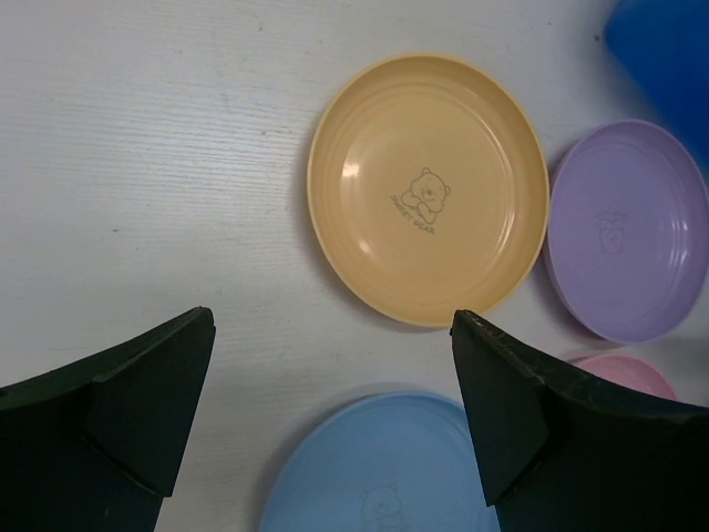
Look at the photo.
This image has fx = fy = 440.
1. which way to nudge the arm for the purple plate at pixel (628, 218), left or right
Right.
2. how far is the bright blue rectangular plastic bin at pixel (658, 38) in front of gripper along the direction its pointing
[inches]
11.8 in.
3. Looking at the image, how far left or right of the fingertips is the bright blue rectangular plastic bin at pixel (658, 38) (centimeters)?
Right 26.5 cm.
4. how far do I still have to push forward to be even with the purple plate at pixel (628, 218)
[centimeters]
21.5 cm.
